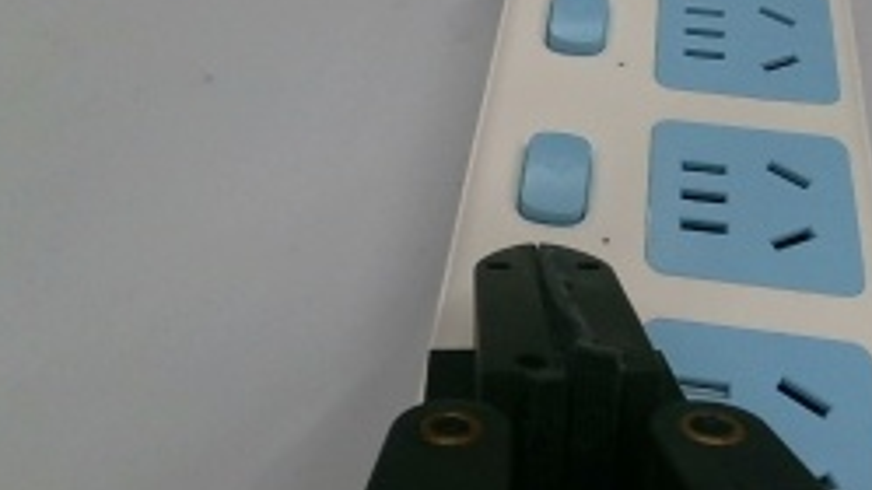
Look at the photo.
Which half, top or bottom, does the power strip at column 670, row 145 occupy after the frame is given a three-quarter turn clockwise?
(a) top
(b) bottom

(a) top

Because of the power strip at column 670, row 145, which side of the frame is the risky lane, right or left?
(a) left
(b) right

(b) right

